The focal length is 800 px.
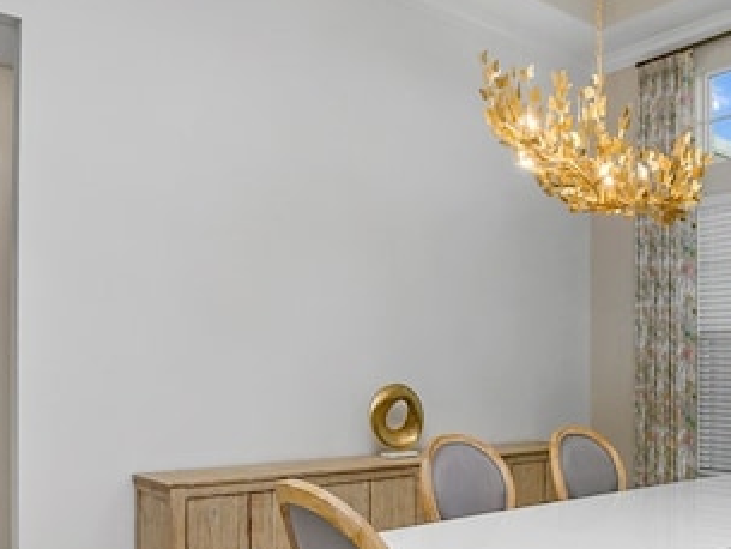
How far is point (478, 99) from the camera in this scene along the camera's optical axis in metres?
5.01

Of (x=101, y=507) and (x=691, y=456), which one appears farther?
(x=691, y=456)

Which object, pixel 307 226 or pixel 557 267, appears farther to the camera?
pixel 557 267

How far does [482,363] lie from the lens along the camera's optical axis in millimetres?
4869

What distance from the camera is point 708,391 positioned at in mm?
4662

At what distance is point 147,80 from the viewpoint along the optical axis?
3799 mm

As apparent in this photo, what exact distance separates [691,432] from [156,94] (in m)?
3.46

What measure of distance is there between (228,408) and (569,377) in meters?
2.50

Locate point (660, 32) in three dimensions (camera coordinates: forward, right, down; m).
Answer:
(5.00, 1.85, -1.50)

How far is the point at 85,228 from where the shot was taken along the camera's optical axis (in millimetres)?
3567

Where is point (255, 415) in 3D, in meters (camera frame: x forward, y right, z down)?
(3.92, -0.53, 0.70)

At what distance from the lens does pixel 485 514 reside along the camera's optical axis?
2.81 meters

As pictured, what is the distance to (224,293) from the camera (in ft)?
12.8

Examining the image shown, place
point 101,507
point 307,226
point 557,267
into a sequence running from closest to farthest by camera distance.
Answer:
1. point 101,507
2. point 307,226
3. point 557,267

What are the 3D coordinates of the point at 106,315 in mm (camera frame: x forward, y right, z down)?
(3582, -1091, 189)

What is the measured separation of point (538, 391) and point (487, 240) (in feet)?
3.44

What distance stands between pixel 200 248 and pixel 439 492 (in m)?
1.69

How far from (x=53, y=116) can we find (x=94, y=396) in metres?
1.17

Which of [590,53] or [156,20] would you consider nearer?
[156,20]

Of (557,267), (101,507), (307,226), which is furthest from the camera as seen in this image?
(557,267)

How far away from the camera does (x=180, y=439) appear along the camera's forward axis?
12.1ft

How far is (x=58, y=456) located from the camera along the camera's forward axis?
11.2 feet

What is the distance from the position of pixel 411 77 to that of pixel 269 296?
1.58m
